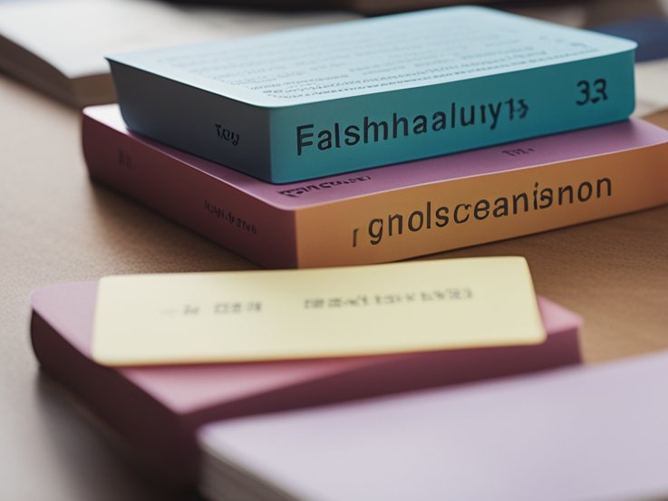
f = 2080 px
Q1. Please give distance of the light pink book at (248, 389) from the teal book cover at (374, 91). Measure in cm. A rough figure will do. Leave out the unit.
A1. 11

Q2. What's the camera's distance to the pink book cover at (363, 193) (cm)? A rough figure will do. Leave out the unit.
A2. 52

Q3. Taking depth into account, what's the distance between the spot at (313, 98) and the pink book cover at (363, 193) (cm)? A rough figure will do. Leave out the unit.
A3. 3

